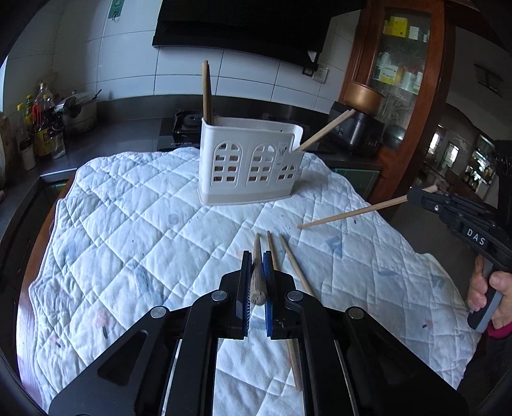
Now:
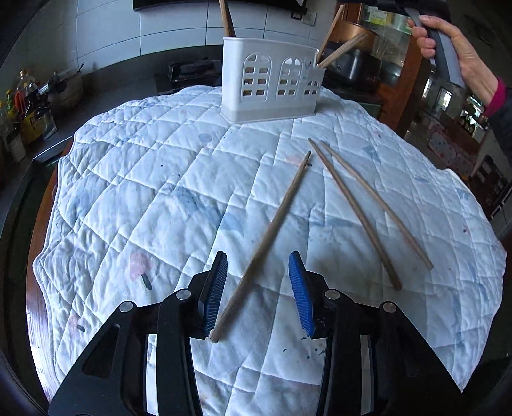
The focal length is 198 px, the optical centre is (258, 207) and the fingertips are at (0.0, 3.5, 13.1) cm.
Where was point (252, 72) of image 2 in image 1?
[222, 160]
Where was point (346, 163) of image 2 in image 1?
[296, 262]
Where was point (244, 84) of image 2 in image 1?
[215, 170]
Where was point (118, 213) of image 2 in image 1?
[94, 274]
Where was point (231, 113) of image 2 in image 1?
[203, 195]
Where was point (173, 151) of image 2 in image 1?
[145, 228]
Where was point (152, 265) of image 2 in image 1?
[110, 322]
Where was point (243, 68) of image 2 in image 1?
[214, 156]
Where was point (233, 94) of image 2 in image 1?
[205, 178]
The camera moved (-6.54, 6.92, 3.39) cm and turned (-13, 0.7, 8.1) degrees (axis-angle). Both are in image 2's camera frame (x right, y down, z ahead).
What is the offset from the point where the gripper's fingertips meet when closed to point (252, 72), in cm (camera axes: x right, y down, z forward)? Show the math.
Same point in image 1: (222, 160)
Lens distortion: large, but it mostly cancels out here
Corrected for the turn = (222, 160) rotated by (13, -0.7, -8.1) degrees = (206, 115)
Disparity in x = 206 - 252 = -46 px
Pixels from centre = 206 - 258 = -52 px
Depth = (focal length * move right - pixels from centre * move ahead) / disparity = (198 * (-6.54) - (-52) * 3.39) / (-46) = (-1294.92 - (-176.28)) / (-46) = -1118.64 / (-46) = 24.3 cm
Right of the camera: about -0.9 cm
Down from the camera: about -19.9 cm
From the fingertips = (right, down, depth) - fingertips = (-0.9, -19.9, 24.3) - (0.0, 3.5, 13.1) = (-0.9, -23.4, 11.2) cm
Between the fingers? no
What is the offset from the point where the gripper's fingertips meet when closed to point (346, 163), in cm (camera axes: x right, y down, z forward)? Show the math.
Same point in image 1: (296, 262)
Lens distortion: too large to triangulate
Depth by eye: about 25.2 cm
Right of the camera: about 12.2 cm
Down from the camera: about -6.1 cm
From the fingertips = (right, down, depth) - fingertips = (12.2, -6.1, 25.2) - (0.0, 3.5, 13.1) = (12.2, -9.6, 12.1) cm
Between the fingers? no
